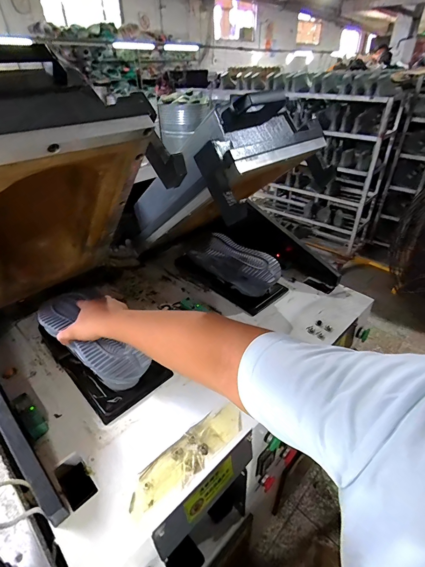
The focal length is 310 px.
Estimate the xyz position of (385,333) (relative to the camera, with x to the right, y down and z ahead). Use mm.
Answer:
(1157, 336, 2075)

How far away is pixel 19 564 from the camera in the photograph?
49.6 cm

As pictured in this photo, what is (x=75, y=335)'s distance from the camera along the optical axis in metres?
0.535

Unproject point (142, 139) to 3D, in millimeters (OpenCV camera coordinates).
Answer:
(-96, -197, 424)

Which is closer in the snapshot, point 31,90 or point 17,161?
point 17,161

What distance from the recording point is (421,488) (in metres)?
0.187

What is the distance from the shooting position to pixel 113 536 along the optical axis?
406 millimetres

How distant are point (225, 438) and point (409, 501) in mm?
356

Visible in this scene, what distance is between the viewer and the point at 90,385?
0.587 metres

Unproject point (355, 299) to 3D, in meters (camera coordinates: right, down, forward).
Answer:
(0.370, 0.042, 0.805)

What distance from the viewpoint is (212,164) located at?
20.43 inches

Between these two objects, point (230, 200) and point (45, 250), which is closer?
point (230, 200)

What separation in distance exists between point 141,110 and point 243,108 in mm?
201

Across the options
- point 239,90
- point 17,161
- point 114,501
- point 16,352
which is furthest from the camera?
point 239,90

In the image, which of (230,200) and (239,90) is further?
(239,90)

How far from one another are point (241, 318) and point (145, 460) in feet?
1.208

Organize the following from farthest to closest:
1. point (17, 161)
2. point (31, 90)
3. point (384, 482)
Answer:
point (31, 90)
point (17, 161)
point (384, 482)

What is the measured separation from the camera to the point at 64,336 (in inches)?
21.22

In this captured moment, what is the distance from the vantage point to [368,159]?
2.524 m

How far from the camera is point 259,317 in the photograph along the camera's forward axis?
0.745 m

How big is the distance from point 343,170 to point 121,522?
8.770ft

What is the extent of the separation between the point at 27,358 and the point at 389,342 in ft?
6.745

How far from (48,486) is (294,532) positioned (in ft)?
3.388
